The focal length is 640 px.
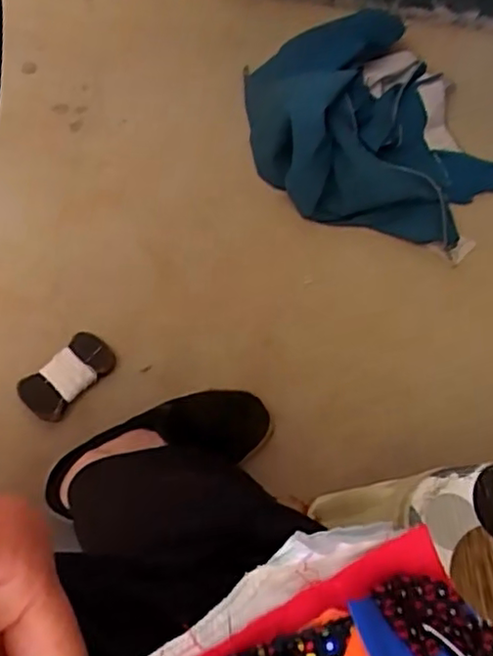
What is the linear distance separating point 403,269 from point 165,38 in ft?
1.471

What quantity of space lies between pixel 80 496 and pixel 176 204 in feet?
1.274

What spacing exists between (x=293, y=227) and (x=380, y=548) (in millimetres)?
556

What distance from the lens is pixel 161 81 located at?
0.844 metres

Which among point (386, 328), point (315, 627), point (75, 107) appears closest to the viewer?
point (315, 627)

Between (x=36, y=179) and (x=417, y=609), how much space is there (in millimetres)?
699

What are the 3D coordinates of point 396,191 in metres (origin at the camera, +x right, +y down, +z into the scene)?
(0.173, -0.157, 0.735)

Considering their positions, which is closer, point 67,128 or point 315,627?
point 315,627

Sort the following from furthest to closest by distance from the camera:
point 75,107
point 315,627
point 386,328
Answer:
point 75,107 → point 386,328 → point 315,627

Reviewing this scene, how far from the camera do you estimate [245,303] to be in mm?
722

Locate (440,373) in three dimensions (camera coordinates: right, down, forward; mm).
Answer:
(214, 51, 704)

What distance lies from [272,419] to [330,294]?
0.513ft

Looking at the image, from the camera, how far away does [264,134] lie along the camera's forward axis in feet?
2.496

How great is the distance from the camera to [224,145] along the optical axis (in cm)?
80.7

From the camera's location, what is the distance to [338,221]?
0.765 meters

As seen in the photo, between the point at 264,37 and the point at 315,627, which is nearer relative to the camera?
the point at 315,627

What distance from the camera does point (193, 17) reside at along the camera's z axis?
2.816 feet

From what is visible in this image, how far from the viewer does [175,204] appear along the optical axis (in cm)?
78.9

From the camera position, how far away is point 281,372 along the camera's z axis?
2.319 ft

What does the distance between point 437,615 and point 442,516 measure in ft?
0.612

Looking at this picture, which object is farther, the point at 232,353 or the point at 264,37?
the point at 264,37

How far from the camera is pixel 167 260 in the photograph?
753 millimetres

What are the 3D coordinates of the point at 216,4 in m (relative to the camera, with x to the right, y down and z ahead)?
(-0.040, -0.432, 0.858)
